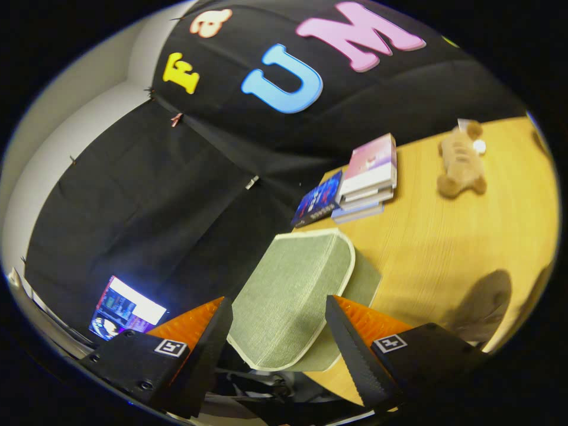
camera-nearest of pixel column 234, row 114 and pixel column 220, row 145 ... Pixel column 234, row 114.
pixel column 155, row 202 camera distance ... 96.2 centimetres.
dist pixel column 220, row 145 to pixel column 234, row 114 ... 28.0 centimetres.
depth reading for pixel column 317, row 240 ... 31.8 centimetres.
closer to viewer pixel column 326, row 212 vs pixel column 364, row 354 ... Pixel column 364, row 354.
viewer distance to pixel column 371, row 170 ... 47.2 centimetres.
